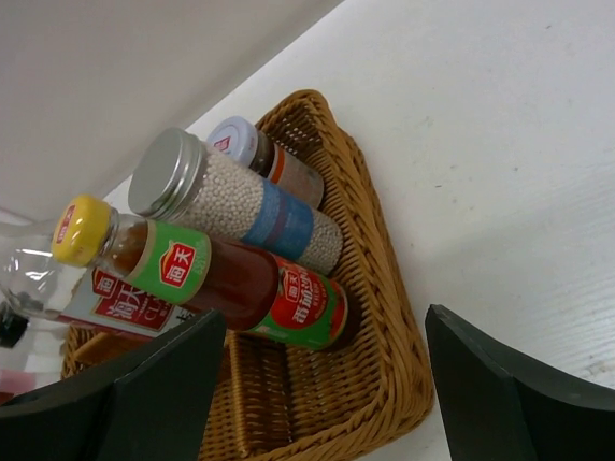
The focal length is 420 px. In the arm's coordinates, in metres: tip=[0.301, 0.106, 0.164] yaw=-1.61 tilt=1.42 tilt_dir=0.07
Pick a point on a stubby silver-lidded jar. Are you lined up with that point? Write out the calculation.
Stubby silver-lidded jar: at (189, 185)
Going straight down, the gripper lands at: (482, 386)
Gap right in the picture ~ -0.092 m
Gap up in the picture ~ 0.100 m
Picture right, in the arm's axes = (cos(yaw), sin(yaw)) = (cos(-1.61), sin(-1.61)) = (-0.039, -0.999)
Picture up, in the arm's axes = (-sin(yaw), cos(yaw)) = (0.999, -0.039)
Move = gap right * picture right + gap up * picture up = -0.092 * (-0.039, -0.999) + 0.100 * (0.999, -0.039) = (0.103, 0.088) m
Goal = tip + move = (0.301, 0.106) + (0.103, 0.088) = (0.404, 0.194) m
Distance to move = sqrt(0.103**2 + 0.088**2) = 0.135 m
Lined up (within 0.02 m)? 0.135 >= 0.02, so no
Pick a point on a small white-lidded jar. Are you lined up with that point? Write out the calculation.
Small white-lidded jar: at (237, 139)
Going straight down, the gripper lands at: (482, 386)
Gap right in the picture ~ -0.109 m
Gap up in the picture ~ 0.179 m
Picture right, in the arm's axes = (cos(yaw), sin(yaw)) = (cos(-1.61), sin(-1.61)) = (-0.039, -0.999)
Picture up, in the arm's axes = (-sin(yaw), cos(yaw)) = (0.999, -0.039)
Move = gap right * picture right + gap up * picture up = -0.109 * (-0.039, -0.999) + 0.179 * (0.999, -0.039) = (0.183, 0.102) m
Goal = tip + move = (0.301, 0.106) + (0.183, 0.102) = (0.484, 0.208) m
Distance to move = sqrt(0.183**2 + 0.102**2) = 0.210 m
Lined up (within 0.02 m)? 0.210 >= 0.02, so no
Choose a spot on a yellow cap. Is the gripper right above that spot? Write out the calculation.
Yellow cap: at (80, 235)
Going straight down, the gripper lands at: (482, 386)
Gap right in the picture ~ -0.091 m
Gap up in the picture ~ 0.043 m
Picture right, in the arm's axes = (cos(yaw), sin(yaw)) = (cos(-1.61), sin(-1.61)) = (-0.039, -0.999)
Picture up, in the arm's axes = (-sin(yaw), cos(yaw)) = (0.999, -0.039)
Move = gap right * picture right + gap up * picture up = -0.091 * (-0.039, -0.999) + 0.043 * (0.999, -0.039) = (0.047, 0.089) m
Goal = tip + move = (0.301, 0.106) + (0.047, 0.089) = (0.348, 0.195) m
Distance to move = sqrt(0.047**2 + 0.089**2) = 0.101 m
Lined up (within 0.02 m)? 0.101 >= 0.02, so no
